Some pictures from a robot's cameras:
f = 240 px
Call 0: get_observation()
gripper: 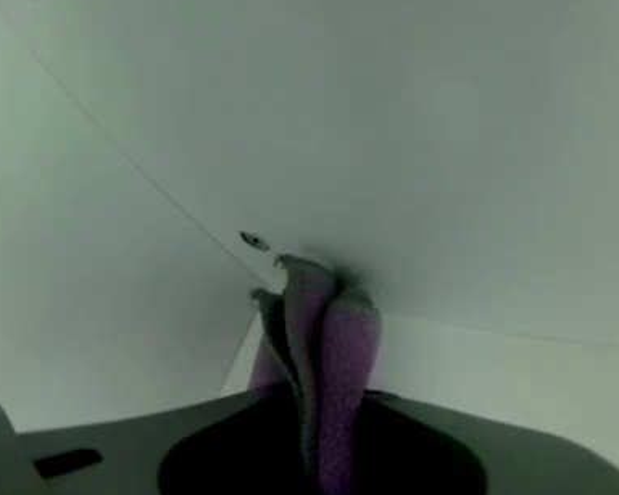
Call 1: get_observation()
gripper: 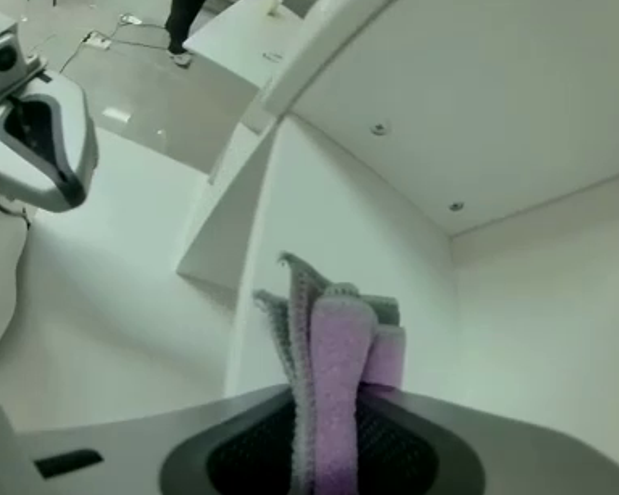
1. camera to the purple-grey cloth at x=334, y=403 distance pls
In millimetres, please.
about 82 mm
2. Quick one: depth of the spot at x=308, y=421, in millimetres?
about 81 mm
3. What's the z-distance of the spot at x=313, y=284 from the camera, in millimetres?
about 103 mm
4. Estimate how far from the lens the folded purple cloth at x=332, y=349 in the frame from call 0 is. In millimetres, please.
about 86 mm
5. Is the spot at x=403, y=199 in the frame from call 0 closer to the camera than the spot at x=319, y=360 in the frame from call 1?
yep
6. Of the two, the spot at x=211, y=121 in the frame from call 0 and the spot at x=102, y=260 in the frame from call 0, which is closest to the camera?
the spot at x=211, y=121 in the frame from call 0
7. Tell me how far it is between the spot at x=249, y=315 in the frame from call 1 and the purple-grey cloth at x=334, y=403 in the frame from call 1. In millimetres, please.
about 52 mm
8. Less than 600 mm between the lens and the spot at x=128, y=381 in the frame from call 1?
yep
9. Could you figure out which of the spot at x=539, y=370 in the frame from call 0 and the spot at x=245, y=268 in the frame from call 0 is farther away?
the spot at x=245, y=268 in the frame from call 0
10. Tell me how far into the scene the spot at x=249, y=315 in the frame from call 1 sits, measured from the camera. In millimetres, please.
about 103 mm
